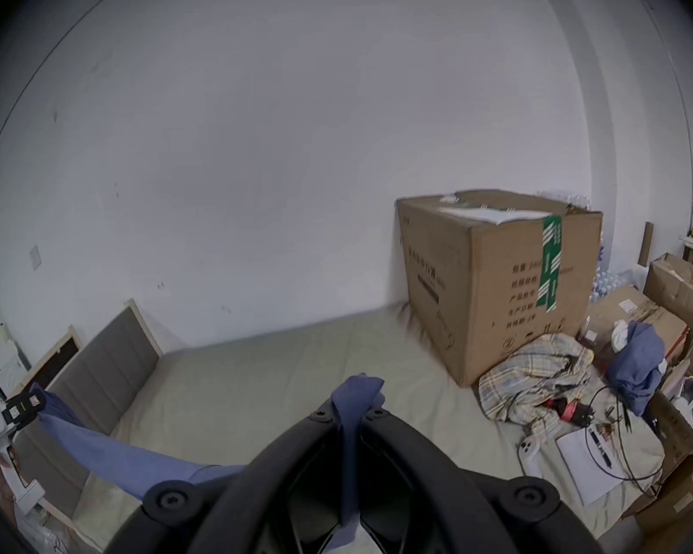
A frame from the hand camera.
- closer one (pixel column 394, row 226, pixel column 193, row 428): Pixel column 193, row 428
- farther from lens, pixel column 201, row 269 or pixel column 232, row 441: Pixel column 201, row 269
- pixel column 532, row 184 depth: 103 cm
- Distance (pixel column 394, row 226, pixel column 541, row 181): 91 cm
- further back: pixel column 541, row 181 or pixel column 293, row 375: Pixel column 541, row 181
